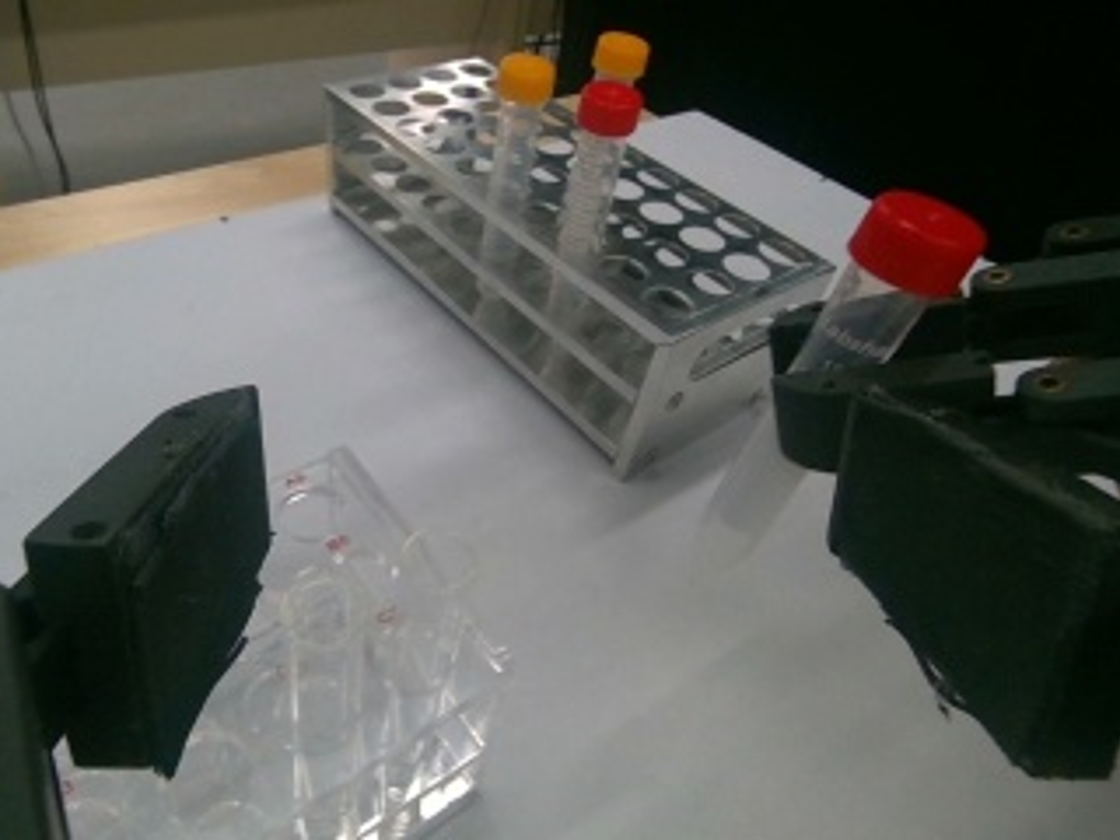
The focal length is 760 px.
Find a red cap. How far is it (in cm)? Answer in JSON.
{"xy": [918, 243], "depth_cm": 13.3}
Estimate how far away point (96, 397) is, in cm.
31.2
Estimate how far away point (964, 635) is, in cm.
7.6
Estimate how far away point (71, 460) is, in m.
0.287
